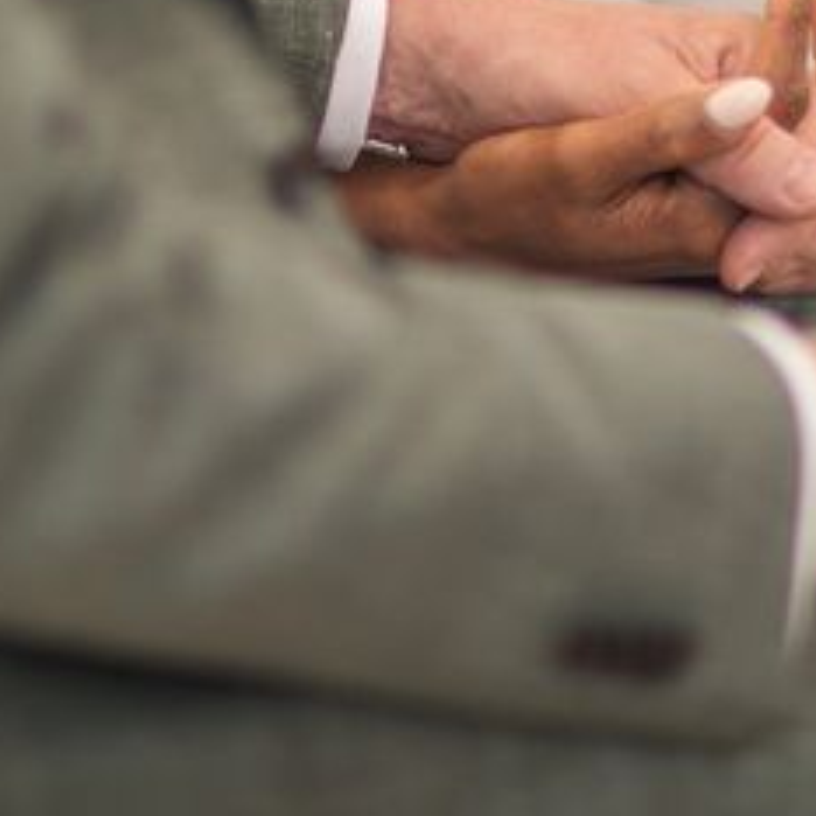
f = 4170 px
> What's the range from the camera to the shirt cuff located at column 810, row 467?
About 96.1 centimetres.
